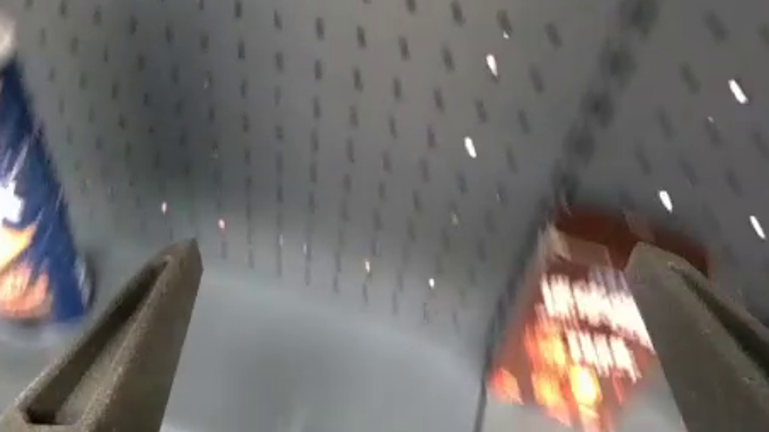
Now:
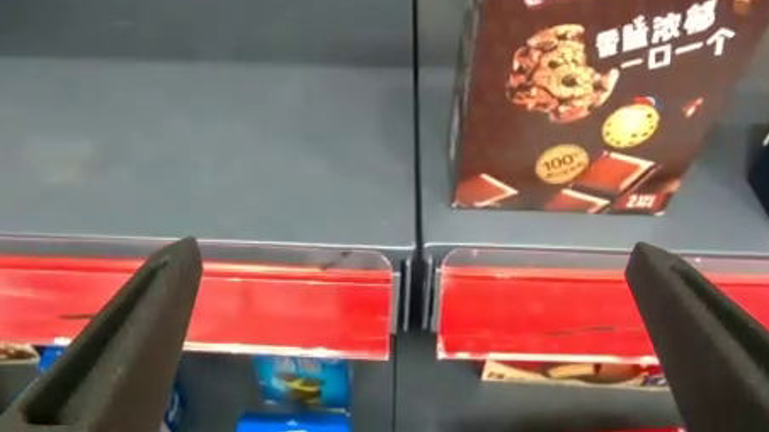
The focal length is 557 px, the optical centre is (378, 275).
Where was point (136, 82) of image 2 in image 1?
out of view
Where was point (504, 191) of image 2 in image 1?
out of view
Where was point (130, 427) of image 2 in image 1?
on the gripper
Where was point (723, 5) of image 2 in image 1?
out of view
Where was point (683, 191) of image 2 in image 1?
out of view
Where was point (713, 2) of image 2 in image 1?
out of view
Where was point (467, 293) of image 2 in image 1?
out of view
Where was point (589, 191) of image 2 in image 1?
out of view
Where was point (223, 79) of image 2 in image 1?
out of view
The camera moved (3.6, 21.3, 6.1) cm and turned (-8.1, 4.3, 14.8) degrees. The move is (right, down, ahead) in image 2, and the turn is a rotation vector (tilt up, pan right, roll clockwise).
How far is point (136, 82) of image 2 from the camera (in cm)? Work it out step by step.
In image 1: out of view, so can't triangulate
Depth ~ 30.4 cm
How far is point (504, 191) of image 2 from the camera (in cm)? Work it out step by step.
In image 1: out of view, so can't triangulate
Depth ~ 23.0 cm
